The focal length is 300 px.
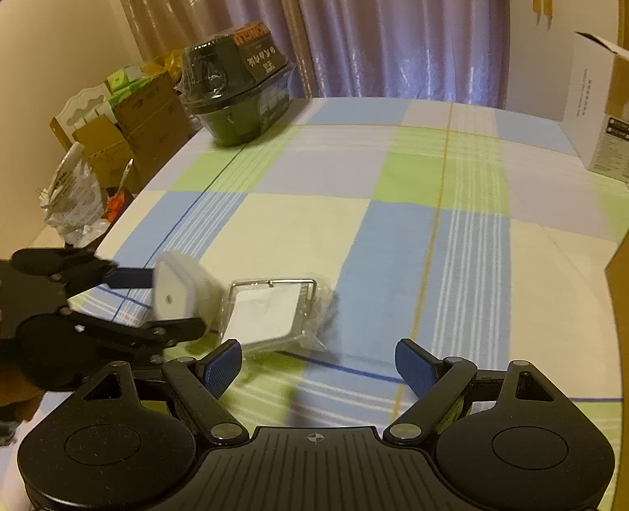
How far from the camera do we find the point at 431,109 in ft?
1.409

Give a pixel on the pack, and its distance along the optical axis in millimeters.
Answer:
[271, 314], 202 millimeters

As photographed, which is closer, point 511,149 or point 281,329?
point 281,329

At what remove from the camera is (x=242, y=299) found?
224mm

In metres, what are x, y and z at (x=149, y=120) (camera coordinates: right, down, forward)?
(-0.617, -0.516, 0.950)

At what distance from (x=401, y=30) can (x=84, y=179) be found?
134.2 centimetres

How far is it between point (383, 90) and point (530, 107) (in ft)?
2.285

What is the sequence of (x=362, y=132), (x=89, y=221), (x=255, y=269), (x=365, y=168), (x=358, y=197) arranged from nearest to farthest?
(x=255, y=269)
(x=358, y=197)
(x=365, y=168)
(x=362, y=132)
(x=89, y=221)

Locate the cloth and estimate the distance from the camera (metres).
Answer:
(357,183), 0.332 metres

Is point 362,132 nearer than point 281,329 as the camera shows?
No

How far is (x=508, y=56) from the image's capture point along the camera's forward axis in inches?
33.35

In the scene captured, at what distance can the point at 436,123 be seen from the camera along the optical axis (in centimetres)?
39.6

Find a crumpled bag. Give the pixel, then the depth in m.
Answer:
(74, 203), 0.824 m

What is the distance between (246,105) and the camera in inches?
15.44

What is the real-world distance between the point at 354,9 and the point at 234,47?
0.994 m

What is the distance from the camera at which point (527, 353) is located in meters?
0.176

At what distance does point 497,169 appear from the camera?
310mm

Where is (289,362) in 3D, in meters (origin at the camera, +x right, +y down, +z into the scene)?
(-0.018, 0.078, 0.214)

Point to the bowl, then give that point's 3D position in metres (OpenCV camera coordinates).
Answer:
[230, 89], at (-0.113, -0.226, 0.362)

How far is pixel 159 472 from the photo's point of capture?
0.039 metres

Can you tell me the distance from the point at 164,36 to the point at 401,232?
5.828ft
